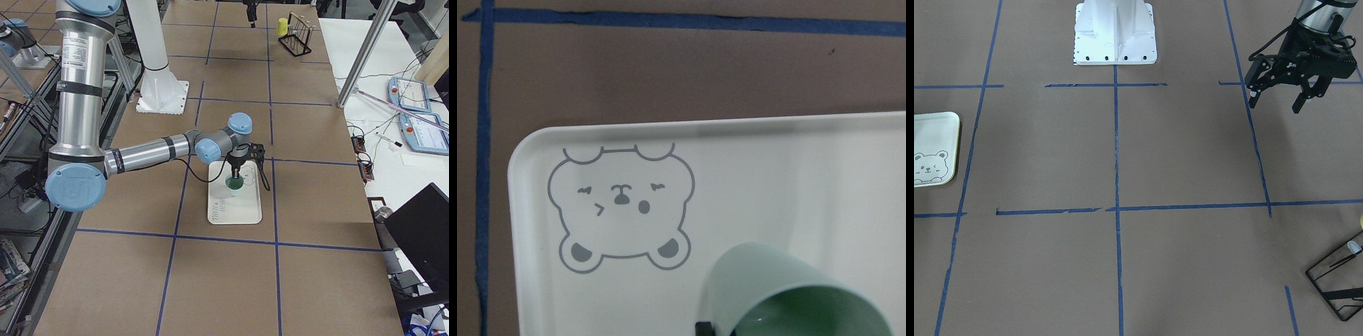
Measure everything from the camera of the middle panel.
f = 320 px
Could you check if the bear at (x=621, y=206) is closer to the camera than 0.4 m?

Yes.

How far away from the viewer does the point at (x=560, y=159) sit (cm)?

22.6 cm.

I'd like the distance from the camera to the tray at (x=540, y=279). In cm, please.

23.0 cm.

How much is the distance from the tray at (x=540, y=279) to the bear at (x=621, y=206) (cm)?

7.7 cm.

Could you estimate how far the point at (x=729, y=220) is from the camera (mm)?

229 mm.

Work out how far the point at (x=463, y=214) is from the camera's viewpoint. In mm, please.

232 mm.

